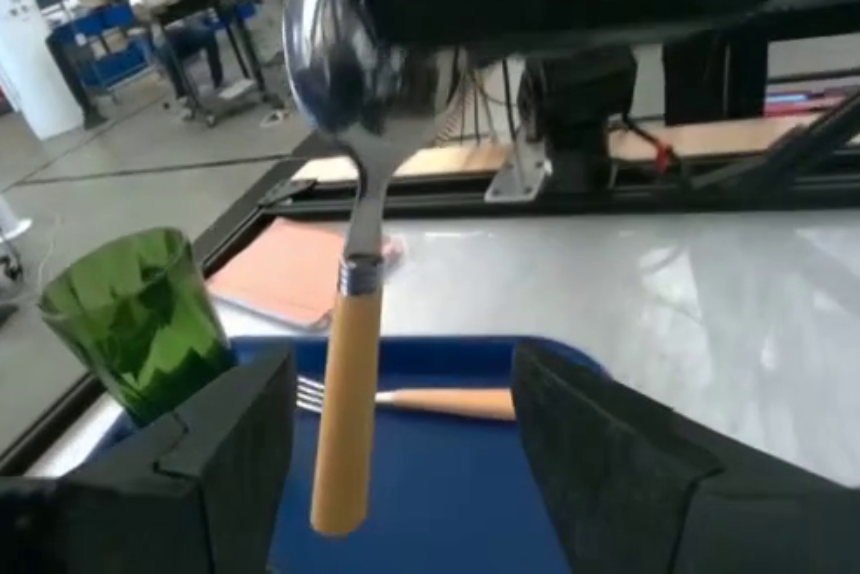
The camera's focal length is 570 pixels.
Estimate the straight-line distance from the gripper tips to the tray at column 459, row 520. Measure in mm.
232 millimetres.

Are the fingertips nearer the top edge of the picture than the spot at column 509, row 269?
No.

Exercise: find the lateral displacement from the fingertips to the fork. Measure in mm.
64 millimetres right.

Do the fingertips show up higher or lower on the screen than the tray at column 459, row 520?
Higher.

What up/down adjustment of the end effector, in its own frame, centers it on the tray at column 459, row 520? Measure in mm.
177 millimetres down.

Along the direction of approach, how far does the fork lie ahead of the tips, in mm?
213 millimetres.

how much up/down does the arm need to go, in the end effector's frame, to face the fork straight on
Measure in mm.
149 millimetres down.

